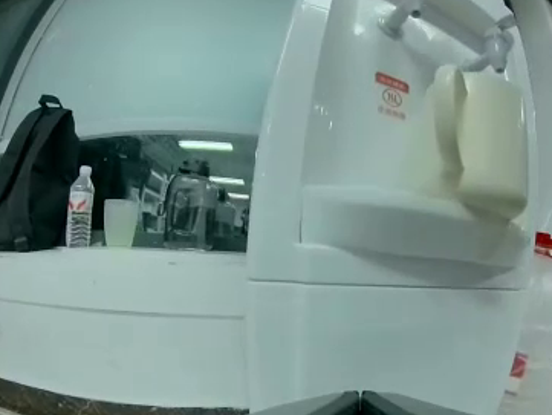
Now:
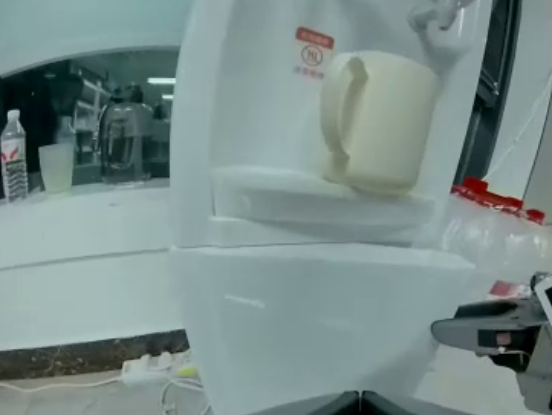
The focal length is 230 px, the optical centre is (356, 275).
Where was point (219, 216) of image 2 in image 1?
[306, 243]
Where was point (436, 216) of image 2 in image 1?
[527, 254]
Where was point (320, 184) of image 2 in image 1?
[425, 201]
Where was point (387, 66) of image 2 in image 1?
[483, 83]
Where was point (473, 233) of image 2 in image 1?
[550, 286]
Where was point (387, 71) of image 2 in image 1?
[484, 87]
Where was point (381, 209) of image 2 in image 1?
[489, 239]
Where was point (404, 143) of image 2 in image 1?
[512, 154]
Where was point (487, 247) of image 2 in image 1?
out of view
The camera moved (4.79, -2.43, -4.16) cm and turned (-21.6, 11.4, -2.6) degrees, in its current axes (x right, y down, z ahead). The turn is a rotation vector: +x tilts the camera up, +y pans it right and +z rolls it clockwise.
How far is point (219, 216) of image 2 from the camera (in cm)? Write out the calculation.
Match in image 1: (306, 243)
Lens distortion: too large to triangulate
Depth by eye ~ 15.0 cm
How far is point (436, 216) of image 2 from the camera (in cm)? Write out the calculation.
Match in image 1: (527, 254)
Lens distortion: too large to triangulate
Depth by eye ~ 28.6 cm
